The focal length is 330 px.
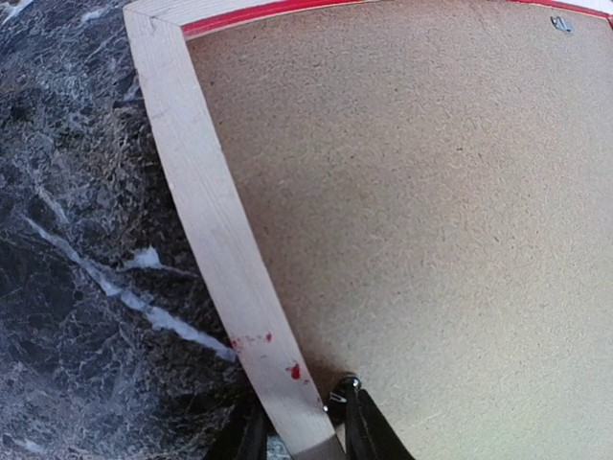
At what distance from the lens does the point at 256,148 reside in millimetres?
90

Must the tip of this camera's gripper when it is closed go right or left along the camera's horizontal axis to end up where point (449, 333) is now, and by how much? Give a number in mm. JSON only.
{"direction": "right", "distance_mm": 49}

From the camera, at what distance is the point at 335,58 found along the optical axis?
9.3 centimetres

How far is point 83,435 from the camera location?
0.285 feet

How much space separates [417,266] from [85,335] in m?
0.110

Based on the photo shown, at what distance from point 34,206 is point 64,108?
1.35 inches

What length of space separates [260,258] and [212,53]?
62 millimetres

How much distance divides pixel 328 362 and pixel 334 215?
45mm

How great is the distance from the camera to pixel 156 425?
0.304 ft

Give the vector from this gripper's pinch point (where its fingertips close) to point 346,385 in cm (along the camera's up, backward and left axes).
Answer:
(0.6, -0.1, -1.2)

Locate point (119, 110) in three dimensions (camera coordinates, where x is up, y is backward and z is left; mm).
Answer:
(39, -91, 58)

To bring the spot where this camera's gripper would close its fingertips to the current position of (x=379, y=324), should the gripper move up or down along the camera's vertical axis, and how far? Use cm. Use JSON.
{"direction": "up", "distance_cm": 2.5}

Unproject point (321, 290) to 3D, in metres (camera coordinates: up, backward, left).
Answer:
(-0.017, -0.094, -0.007)

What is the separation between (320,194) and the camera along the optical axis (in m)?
0.093

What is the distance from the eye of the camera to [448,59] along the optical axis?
0.328 feet

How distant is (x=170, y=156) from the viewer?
0.075m

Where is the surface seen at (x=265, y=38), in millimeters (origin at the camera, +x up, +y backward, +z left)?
(59, -89, 10)

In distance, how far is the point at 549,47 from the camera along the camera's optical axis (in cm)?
11.2

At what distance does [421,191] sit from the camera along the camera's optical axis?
0.323 feet

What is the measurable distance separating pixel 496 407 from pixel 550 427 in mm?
58

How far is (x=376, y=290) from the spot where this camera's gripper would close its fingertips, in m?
0.042

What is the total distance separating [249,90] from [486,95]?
0.087 meters
